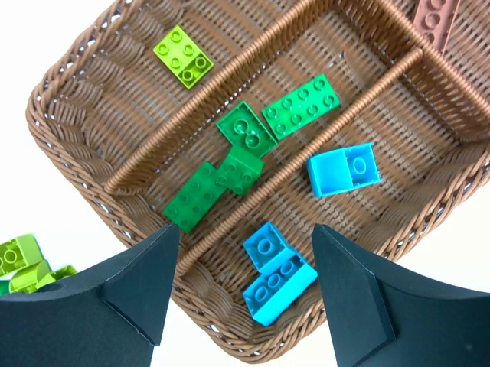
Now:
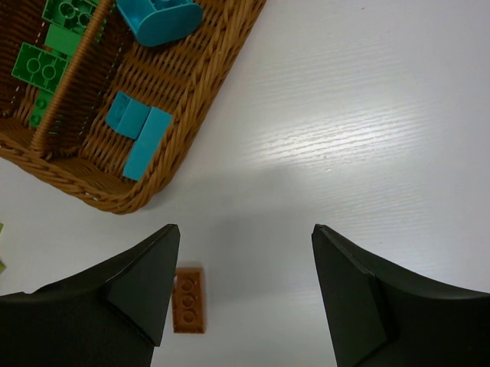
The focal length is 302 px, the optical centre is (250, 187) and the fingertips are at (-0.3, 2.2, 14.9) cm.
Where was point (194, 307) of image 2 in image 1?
out of view
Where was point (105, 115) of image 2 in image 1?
[243, 236]
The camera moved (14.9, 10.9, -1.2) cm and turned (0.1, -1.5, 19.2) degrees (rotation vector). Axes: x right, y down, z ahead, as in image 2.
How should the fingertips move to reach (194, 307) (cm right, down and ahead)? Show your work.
Match in image 1: out of view, so can't triangulate
Depth by eye ≈ 29.9 cm
Right of the camera = (x - centre x) * depth / focal length = (194 - 250) * 29.9 / 302 = -5.5 cm
Down from the camera = (y - centre y) * depth / focal length = (307 - 187) * 29.9 / 302 = 11.9 cm
Offset = (right, down, depth) - fingertips = (-5.5, 11.9, 29.9) - (-0.3, 2.2, 14.9) = (-5.2, 9.7, 15.0) cm
Between the fingers? no
